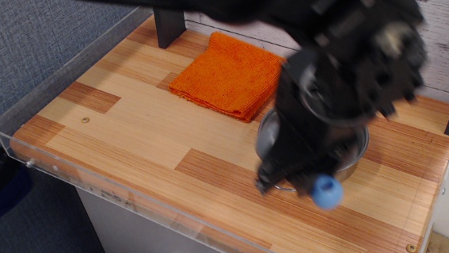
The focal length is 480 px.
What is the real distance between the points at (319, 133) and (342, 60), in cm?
6.0
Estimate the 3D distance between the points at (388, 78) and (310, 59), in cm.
5.9
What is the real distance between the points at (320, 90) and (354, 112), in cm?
2.1
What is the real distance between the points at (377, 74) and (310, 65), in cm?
6.6
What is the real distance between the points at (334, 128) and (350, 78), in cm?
5.1
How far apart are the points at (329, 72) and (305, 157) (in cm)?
6.9
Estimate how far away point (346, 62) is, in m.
0.23
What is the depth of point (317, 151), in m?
0.29
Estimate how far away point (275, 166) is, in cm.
28.9
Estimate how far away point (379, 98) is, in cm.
23.6
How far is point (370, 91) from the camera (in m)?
0.23
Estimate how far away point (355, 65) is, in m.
0.23
